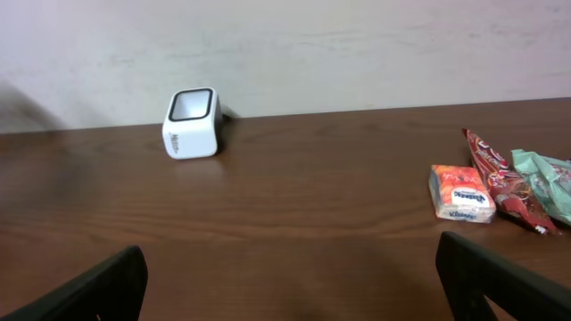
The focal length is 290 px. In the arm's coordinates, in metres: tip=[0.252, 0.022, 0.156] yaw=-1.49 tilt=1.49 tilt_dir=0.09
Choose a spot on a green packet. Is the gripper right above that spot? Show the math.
Green packet: pixel (546, 172)
Spot straight below the gripper: below the picture
Gap right in the picture ≈ 0.274 m
Gap up in the picture ≈ 0.202 m
Picture right, in the arm's axes = (cos(yaw), sin(yaw)) = (cos(-1.49), sin(-1.49)) = (0.081, -0.997)
Picture up, in the arm's axes = (-sin(yaw), cos(yaw)) = (0.997, 0.081)
Move = gap right × picture right + gap up × picture up = 0.274 × (0.081, -0.997) + 0.202 × (0.997, 0.081) = (0.224, -0.257) m
New position = tip + move = (0.252, 0.022) + (0.224, -0.257) = (0.476, -0.235) m
Length of the move = √(0.224² + (-0.257)²) = 0.341 m
Lined up (within 0.02 m)? 0.341 ≥ 0.02, so no
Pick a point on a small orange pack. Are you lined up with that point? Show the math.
Small orange pack: pixel (462, 201)
Spot straight below the gripper: below the picture
Gap right in the picture ≈ 0.178 m
Gap up in the picture ≈ 0.182 m
Picture right, in the arm's axes = (cos(yaw), sin(yaw)) = (cos(-1.49), sin(-1.49)) = (0.081, -0.997)
Picture up, in the arm's axes = (-sin(yaw), cos(yaw)) = (0.997, 0.081)
Move = gap right × picture right + gap up × picture up = 0.178 × (0.081, -0.997) + 0.182 × (0.997, 0.081) = (0.196, -0.163) m
New position = tip + move = (0.252, 0.022) + (0.196, -0.163) = (0.448, -0.141) m
Length of the move = √(0.196² + (-0.163)²) = 0.255 m
Lined up (within 0.02 m)? 0.255 ≥ 0.02, so no
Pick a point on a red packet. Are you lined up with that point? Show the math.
Red packet: pixel (514, 197)
Spot straight below the gripper: below the picture
Gap right in the picture ≈ 0.228 m
Gap up in the picture ≈ 0.178 m
Picture right, in the arm's axes = (cos(yaw), sin(yaw)) = (cos(-1.49), sin(-1.49)) = (0.081, -0.997)
Picture up, in the arm's axes = (-sin(yaw), cos(yaw)) = (0.997, 0.081)
Move = gap right × picture right + gap up × picture up = 0.228 × (0.081, -0.997) + 0.178 × (0.997, 0.081) = (0.196, -0.213) m
New position = tip + move = (0.252, 0.022) + (0.196, -0.213) = (0.448, -0.191) m
Length of the move = √(0.196² + (-0.213)²) = 0.289 m
Lined up (within 0.02 m)? 0.289 ≥ 0.02, so no
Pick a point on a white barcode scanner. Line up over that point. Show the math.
White barcode scanner: pixel (193, 120)
Spot straight below the gripper: below the picture
Gap right in the picture ≈ -0.162 m
Gap up in the picture ≈ 0.382 m
Picture right, in the arm's axes = (cos(yaw), sin(yaw)) = (cos(-1.49), sin(-1.49)) = (0.081, -0.997)
Picture up, in the arm's axes = (-sin(yaw), cos(yaw)) = (0.997, 0.081)
Move = gap right × picture right + gap up × picture up = -0.162 × (0.081, -0.997) + 0.382 × (0.997, 0.081) = (0.368, 0.192) m
New position = tip + move = (0.252, 0.022) + (0.368, 0.192) = (0.620, 0.214) m
Length of the move = √(0.368² + 0.192²) = 0.415 m
Already lined up (within 0.02 m)? 0.415 ≥ 0.02, so no
